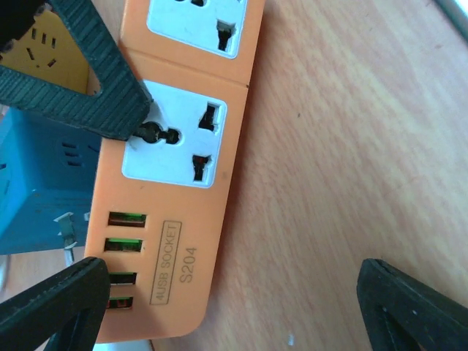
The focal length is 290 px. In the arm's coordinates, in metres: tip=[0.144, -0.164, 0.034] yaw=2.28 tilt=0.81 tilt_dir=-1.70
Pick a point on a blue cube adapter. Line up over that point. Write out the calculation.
Blue cube adapter: at (37, 183)
Where the gripper would land: (274, 261)
Offset right in the image ~ -0.086 m
Offset up in the image ~ 0.032 m
Image right, in the arm's axes = (cos(yaw), sin(yaw)) = (cos(2.28), sin(2.28)) = (-0.651, 0.759)
Image up, in the arm's axes = (-sin(yaw), cos(yaw)) = (-0.759, -0.651)
Move = offset right * image right + offset up * image up = -0.086 * (-0.651, 0.759) + 0.032 * (-0.759, -0.651) = (0.032, -0.086) m
Goal = tip + move = (0.144, -0.164) + (0.032, -0.086) = (0.176, -0.250) m
Distance to move = sqrt(0.032**2 + (-0.086)**2) = 0.092 m
Lined up to begin with (within 0.02 m)? 0.092 >= 0.02, so no
